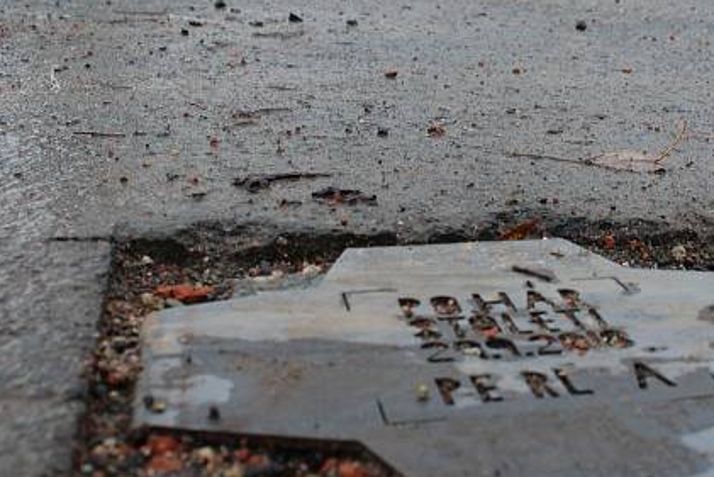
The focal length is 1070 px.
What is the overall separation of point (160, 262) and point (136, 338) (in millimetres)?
391

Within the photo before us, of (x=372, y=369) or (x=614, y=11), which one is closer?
(x=372, y=369)

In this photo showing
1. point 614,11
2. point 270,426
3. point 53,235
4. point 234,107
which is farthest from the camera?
point 614,11

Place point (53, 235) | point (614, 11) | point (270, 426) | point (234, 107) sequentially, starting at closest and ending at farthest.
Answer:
point (270, 426), point (53, 235), point (234, 107), point (614, 11)

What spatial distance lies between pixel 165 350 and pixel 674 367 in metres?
0.76

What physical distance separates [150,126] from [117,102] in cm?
36

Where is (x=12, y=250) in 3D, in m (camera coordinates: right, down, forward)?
(-0.64, 0.02, 2.09)

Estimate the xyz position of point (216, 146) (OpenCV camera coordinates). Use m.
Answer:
(-0.37, -0.24, 2.93)

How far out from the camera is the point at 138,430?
1446mm

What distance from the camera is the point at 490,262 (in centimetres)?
202

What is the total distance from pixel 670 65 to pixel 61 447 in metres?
3.62

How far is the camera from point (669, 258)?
2.17m

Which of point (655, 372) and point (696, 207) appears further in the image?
point (696, 207)

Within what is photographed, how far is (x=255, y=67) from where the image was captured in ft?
13.5

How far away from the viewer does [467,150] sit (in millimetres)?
2926

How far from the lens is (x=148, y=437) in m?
1.44

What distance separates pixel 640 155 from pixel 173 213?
1306 millimetres

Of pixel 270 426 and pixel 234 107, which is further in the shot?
pixel 234 107

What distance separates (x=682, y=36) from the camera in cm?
531

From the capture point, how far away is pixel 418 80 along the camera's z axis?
3943mm

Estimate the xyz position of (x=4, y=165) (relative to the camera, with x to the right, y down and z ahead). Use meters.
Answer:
(-0.84, -0.18, 2.70)

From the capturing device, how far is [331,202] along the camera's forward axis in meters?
2.45

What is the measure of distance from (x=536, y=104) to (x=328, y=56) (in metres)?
1.12
